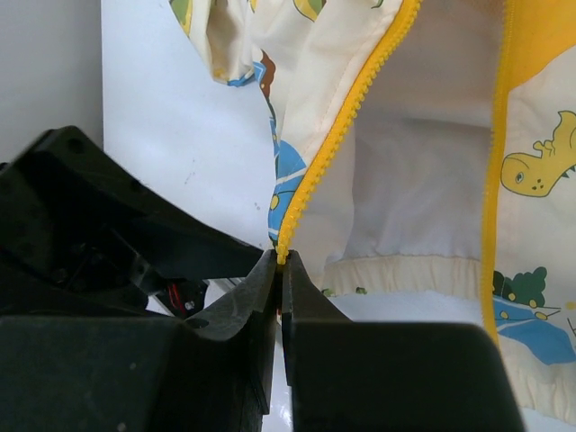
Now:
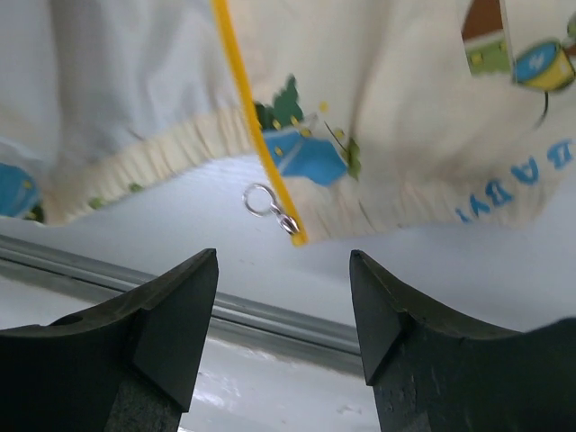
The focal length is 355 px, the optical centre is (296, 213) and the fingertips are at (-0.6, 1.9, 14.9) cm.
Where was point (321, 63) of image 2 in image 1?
out of view
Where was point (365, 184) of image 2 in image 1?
out of view
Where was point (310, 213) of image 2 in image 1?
[517, 375]
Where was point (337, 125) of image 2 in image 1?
out of view
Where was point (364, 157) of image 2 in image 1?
out of view
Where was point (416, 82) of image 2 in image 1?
out of view
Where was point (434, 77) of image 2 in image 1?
out of view
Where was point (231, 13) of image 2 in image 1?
[498, 203]
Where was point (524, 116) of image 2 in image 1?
out of view
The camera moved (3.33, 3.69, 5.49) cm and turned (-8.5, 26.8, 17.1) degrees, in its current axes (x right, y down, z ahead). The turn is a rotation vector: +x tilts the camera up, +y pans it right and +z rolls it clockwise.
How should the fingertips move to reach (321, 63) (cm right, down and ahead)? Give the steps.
Match in image 1: out of view, so can't triangulate
Depth ≈ 16.4 cm
Right of the camera = (x − centre x) × depth / focal length = (321 − 296) × 16.4 / 355 = 1.2 cm
Down from the camera = (y − centre y) × depth / focal length = (63 − 213) × 16.4 / 355 = -6.9 cm
From the fingertips = (right, down, depth) − fingertips = (1.2, -6.9, 16.4) − (-0.6, 1.9, 14.9) = (1.8, -8.8, 1.5) cm
Would closing now pinch that exact spot? no
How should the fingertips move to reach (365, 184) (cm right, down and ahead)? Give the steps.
Match in image 1: out of view, so can't triangulate
Depth ≈ 19.3 cm
Right of the camera = (x − centre x) × depth / focal length = (365 − 296) × 19.3 / 355 = 3.8 cm
Down from the camera = (y − centre y) × depth / focal length = (184 − 213) × 19.3 / 355 = -1.6 cm
From the fingertips = (right, down, depth) − fingertips = (3.8, -1.6, 19.3) − (-0.6, 1.9, 14.9) = (4.4, -3.5, 4.4) cm
Would closing now pinch that exact spot? no
